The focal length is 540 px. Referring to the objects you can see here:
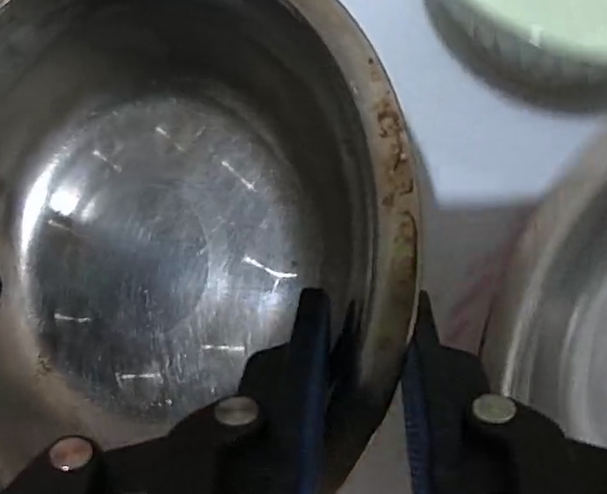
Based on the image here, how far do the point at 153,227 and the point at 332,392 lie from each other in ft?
0.30

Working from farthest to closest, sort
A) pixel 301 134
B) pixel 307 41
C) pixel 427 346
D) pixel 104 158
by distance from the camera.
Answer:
pixel 104 158 → pixel 301 134 → pixel 307 41 → pixel 427 346

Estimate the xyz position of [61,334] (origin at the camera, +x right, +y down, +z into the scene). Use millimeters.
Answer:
(-86, 33, 176)

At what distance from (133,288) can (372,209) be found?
9.9 centimetres

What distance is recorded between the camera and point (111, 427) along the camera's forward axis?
16.9cm

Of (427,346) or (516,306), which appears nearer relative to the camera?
(427,346)

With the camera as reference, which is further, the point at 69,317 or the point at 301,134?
the point at 69,317

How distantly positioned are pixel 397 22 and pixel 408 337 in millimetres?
136

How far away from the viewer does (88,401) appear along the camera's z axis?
17.1 cm

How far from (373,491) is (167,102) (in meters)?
0.15

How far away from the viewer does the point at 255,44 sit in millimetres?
142

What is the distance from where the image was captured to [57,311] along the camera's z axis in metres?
0.18

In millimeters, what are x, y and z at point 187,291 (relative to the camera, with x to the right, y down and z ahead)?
(-37, 14, 168)

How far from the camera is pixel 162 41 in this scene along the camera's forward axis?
0.16m

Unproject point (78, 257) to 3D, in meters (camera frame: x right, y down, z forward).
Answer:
(-0.079, 0.005, 0.177)

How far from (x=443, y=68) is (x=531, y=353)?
107mm

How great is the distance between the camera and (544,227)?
0.12m

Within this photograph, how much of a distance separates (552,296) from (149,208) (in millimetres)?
126

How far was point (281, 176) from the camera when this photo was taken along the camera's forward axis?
0.534 feet

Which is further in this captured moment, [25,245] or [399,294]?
[25,245]

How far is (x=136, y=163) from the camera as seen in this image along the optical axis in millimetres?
174

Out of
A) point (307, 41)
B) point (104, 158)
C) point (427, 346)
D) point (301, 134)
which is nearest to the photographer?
point (427, 346)

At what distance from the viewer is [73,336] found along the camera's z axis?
175mm
